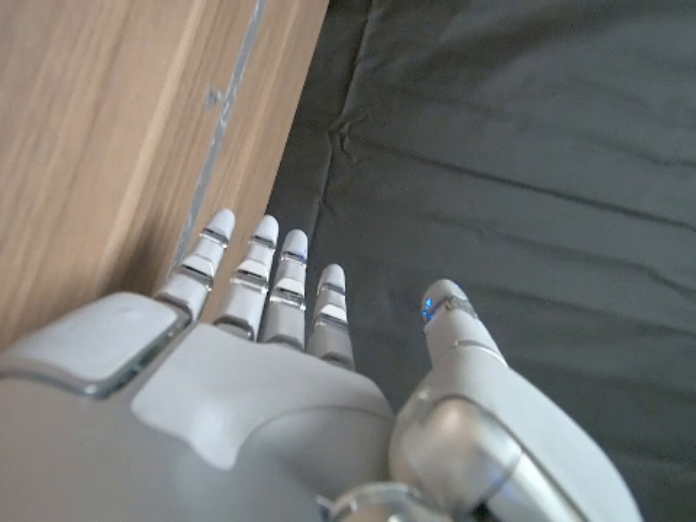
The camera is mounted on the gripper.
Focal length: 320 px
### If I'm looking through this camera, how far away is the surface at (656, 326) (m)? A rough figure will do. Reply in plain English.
The estimated depth of the surface at (656, 326) from the camera is 0.61 meters.

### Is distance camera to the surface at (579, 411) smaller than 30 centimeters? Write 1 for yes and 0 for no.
0

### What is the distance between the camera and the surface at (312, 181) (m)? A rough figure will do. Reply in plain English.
The z-distance from the camera to the surface at (312, 181) is 0.57 meters.

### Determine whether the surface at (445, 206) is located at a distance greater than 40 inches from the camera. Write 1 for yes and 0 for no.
0

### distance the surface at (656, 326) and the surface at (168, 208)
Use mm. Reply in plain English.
The direct distance between the surface at (656, 326) and the surface at (168, 208) works out to 760 millimeters.

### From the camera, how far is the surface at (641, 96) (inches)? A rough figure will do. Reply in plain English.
From the lens, the surface at (641, 96) is about 25 inches away.

